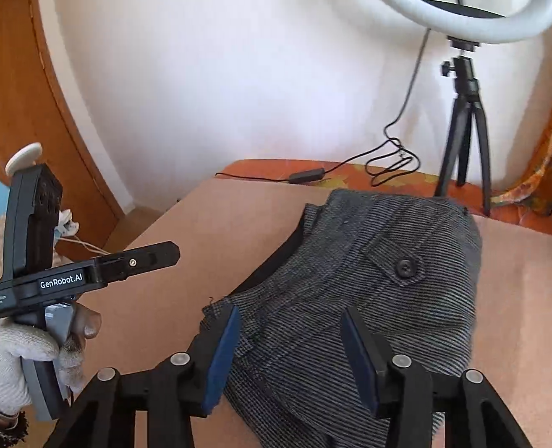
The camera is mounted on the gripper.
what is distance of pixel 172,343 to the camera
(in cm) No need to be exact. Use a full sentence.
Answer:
From where the picture was taken, pixel 172,343 is about 24 centimeters away.
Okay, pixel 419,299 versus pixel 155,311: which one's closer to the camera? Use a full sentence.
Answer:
For pixel 419,299 versus pixel 155,311, closer to the camera is pixel 419,299.
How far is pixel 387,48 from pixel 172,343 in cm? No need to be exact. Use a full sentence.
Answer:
The actual distance between pixel 387,48 and pixel 172,343 is close to 47 centimeters.
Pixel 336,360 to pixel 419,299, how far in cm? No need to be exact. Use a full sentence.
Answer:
distance from pixel 336,360 to pixel 419,299 is roughly 8 centimeters
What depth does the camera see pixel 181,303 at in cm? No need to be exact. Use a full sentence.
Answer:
From the lens, pixel 181,303 is about 28 centimeters away.
